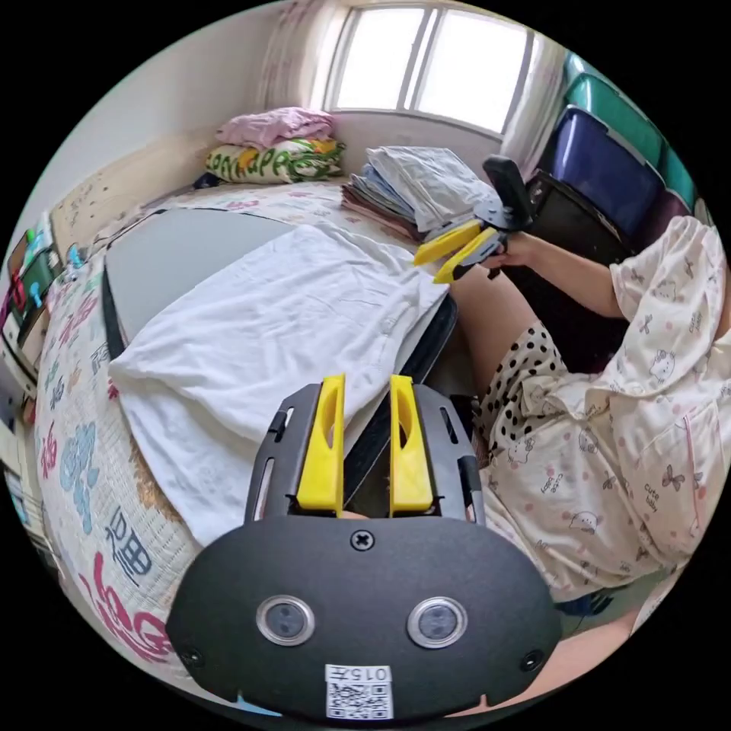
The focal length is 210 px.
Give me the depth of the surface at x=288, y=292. About 30.1 centimeters.
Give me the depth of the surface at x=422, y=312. About 31.4 centimeters.
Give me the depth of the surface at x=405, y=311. About 30.9 centimeters.
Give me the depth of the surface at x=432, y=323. About 31.6 centimeters.
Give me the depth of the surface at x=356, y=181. About 56.0 centimeters.
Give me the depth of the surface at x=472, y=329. About 41.2 centimeters.
